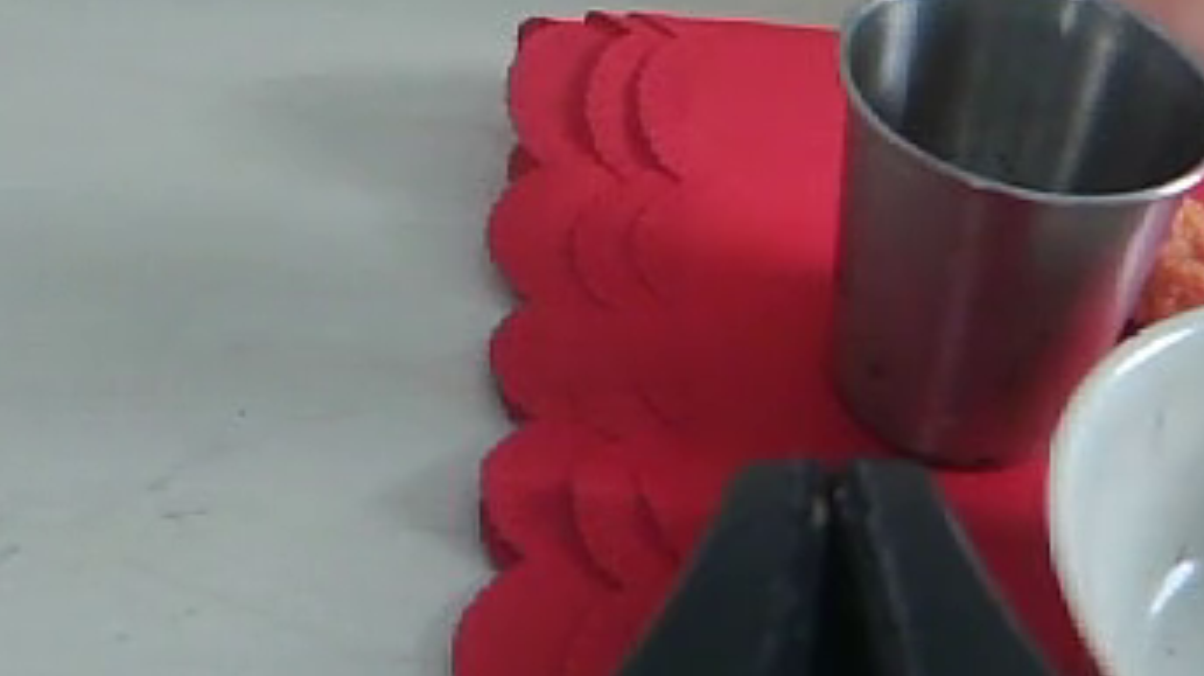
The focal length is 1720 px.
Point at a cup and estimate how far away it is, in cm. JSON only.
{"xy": [1030, 134], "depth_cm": 35.8}
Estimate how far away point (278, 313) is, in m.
0.36
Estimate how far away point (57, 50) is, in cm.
42.8
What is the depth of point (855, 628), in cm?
9.3
